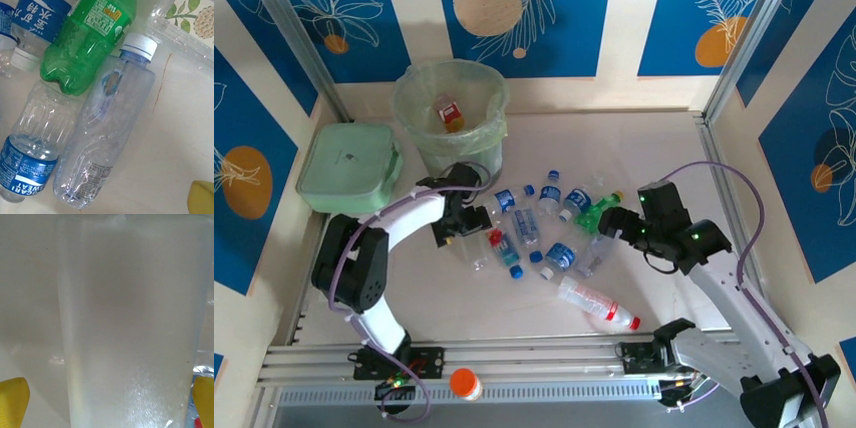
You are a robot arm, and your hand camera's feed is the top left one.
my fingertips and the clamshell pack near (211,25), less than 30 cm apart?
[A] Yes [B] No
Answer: A
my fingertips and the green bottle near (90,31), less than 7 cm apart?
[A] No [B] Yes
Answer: A
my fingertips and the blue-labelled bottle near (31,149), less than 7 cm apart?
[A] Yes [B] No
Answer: B
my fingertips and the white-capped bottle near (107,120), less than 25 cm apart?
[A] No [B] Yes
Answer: B
